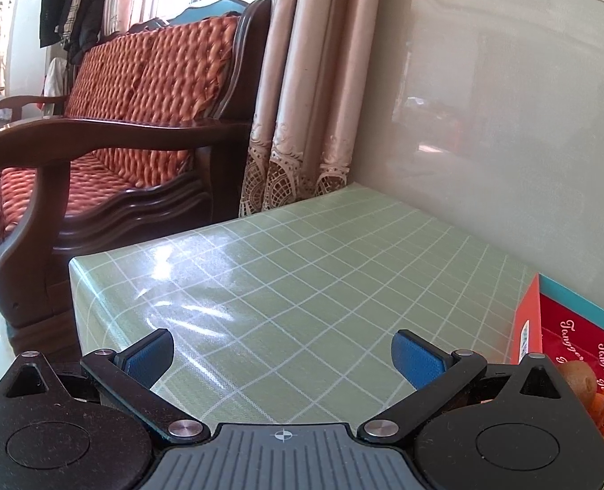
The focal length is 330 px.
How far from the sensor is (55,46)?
1.506 metres

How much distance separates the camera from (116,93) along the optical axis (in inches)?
39.16

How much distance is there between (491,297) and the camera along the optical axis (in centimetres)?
35.2

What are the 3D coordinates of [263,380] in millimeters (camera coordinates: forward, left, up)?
(201, 24, -87)

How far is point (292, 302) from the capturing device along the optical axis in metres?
0.282

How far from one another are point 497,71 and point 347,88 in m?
0.290

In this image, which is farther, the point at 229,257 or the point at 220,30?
the point at 220,30

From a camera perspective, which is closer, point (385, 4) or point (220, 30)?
point (385, 4)

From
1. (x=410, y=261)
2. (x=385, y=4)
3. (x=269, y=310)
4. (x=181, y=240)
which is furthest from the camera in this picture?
(x=385, y=4)

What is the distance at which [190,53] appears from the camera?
2.403 ft

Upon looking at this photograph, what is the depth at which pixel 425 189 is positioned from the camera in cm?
60.9

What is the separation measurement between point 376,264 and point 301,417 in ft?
0.724

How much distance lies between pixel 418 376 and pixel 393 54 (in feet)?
2.107

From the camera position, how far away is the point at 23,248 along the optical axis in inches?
16.59

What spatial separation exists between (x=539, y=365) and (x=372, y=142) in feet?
2.064

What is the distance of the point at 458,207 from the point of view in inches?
22.53

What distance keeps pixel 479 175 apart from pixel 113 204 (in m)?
0.700

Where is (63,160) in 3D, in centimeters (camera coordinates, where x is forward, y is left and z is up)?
(42.3, 38.0, 13.8)

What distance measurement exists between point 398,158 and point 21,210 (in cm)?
77.5

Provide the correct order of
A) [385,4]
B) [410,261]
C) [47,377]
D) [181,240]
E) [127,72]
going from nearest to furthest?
[47,377], [181,240], [410,261], [385,4], [127,72]

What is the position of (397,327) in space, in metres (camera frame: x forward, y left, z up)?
(0.275, -0.083, -0.071)

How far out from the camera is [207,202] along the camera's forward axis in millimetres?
734
